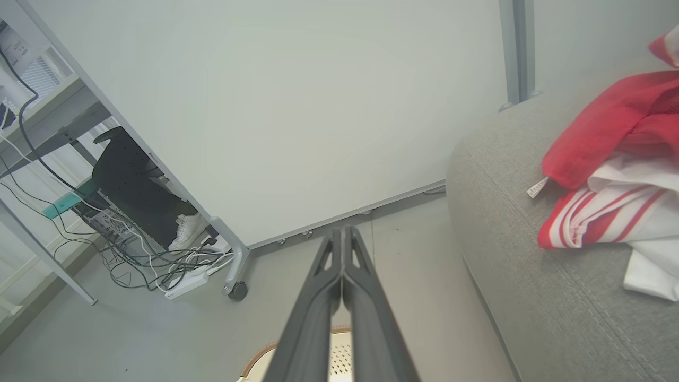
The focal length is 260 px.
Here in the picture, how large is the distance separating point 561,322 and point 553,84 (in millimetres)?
709

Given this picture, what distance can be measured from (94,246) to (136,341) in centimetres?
168.1

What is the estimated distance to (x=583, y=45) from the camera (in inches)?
23.44

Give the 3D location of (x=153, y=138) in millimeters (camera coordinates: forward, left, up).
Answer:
(742, 541, 216)

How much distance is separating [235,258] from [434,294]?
700 millimetres

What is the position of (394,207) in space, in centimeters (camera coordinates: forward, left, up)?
(95.3, -20.2, 2.1)

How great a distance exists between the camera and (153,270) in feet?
4.459

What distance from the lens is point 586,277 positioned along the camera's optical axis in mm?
202

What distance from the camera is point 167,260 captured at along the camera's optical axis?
4.528 feet

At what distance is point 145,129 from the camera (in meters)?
0.725

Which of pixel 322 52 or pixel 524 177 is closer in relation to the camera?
pixel 524 177

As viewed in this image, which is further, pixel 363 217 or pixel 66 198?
pixel 66 198

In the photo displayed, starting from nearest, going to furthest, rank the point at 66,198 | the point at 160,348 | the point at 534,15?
the point at 534,15
the point at 160,348
the point at 66,198

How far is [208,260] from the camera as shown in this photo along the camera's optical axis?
3.883 ft

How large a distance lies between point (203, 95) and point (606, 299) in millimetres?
825

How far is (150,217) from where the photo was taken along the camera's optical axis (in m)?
1.331

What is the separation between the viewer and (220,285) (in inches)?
40.69

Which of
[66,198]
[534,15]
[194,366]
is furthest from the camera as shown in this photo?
[66,198]

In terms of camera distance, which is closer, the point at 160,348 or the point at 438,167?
the point at 438,167

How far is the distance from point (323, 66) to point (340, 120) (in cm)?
13.7

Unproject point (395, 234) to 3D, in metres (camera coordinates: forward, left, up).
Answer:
(0.840, -0.182, -0.069)

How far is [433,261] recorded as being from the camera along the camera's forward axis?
0.701 m

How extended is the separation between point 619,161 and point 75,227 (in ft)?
9.891
